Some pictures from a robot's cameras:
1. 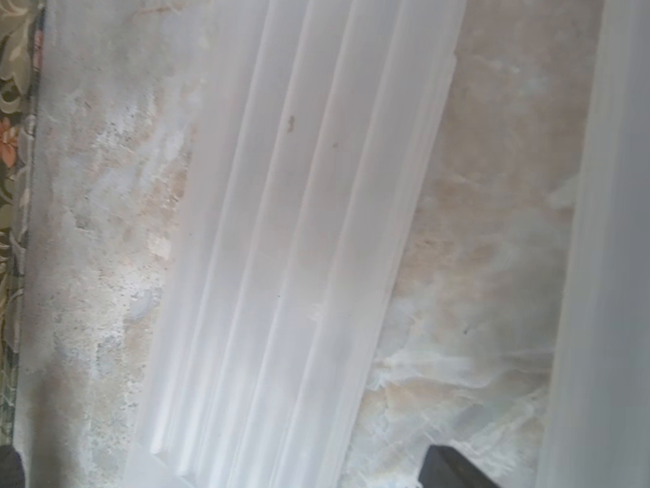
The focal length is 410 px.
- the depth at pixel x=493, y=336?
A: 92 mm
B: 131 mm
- B: 131 mm
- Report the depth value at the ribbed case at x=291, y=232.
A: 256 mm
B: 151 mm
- B: 151 mm
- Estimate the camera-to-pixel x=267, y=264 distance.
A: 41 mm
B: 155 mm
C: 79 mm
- B: 155 mm
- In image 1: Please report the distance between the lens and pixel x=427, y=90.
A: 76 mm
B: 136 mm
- B: 136 mm
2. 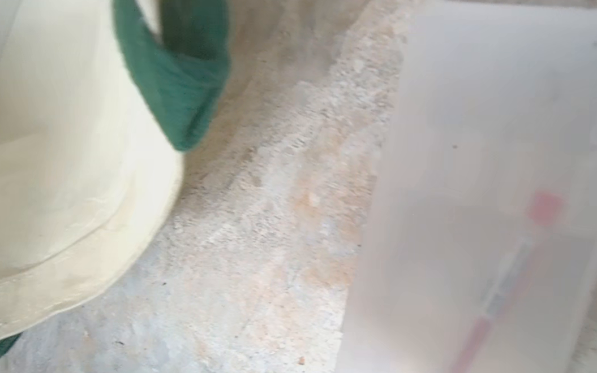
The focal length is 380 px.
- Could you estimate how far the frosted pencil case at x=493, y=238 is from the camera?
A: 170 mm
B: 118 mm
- B: 118 mm
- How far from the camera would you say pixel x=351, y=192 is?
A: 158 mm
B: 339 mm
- A: 158 mm
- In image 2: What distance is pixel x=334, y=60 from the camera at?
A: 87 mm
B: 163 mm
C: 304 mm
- B: 163 mm
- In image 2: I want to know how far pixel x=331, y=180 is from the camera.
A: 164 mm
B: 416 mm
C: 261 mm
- A: 164 mm
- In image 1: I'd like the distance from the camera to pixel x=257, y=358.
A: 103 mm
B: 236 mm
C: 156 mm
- C: 156 mm
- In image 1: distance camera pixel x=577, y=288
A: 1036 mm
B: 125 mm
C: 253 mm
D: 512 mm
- B: 125 mm
